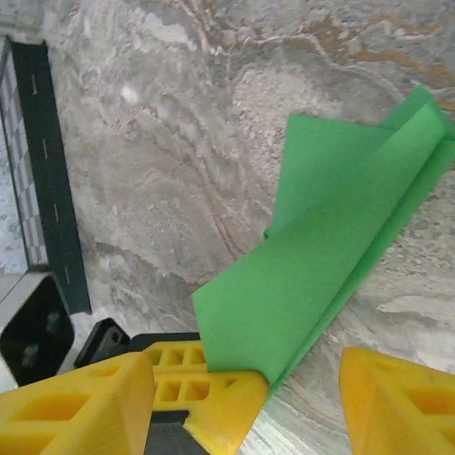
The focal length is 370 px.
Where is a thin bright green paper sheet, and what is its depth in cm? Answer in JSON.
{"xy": [354, 180], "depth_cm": 11.4}
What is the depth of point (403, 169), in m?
0.110
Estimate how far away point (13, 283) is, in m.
0.150
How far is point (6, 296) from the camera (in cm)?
14.4
